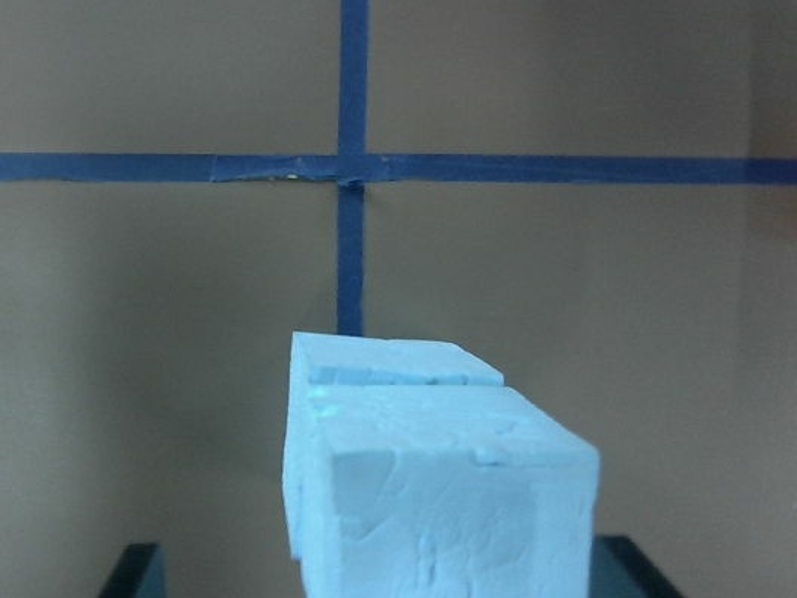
### fingertips to the block seen at (450,496) under 7 cm? (yes/no)
Yes

